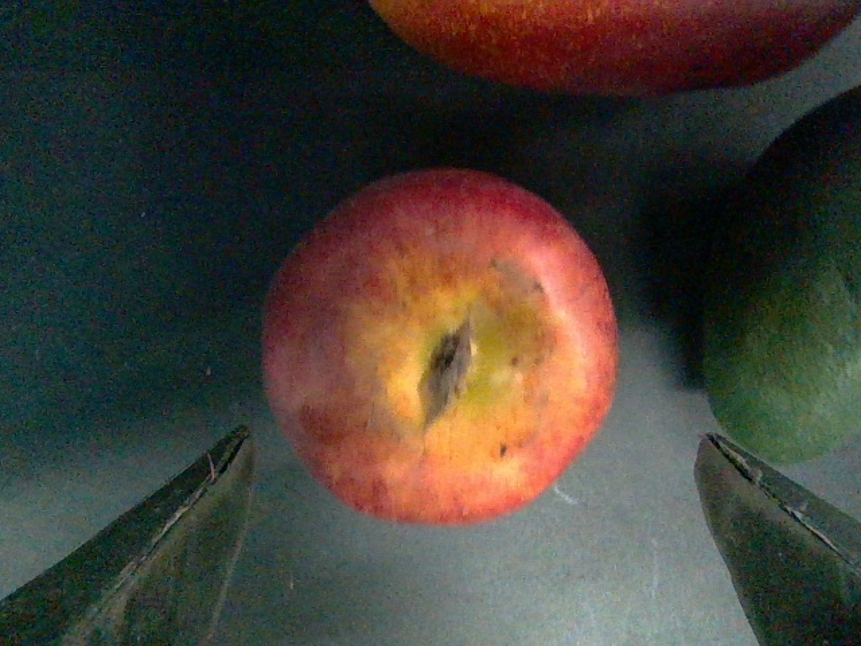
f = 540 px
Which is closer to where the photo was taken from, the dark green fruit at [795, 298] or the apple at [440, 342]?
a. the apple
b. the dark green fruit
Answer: a
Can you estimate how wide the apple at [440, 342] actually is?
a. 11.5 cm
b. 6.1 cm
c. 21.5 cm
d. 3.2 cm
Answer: b
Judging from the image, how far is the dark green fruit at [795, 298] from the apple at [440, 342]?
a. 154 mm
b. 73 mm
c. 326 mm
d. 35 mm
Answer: b
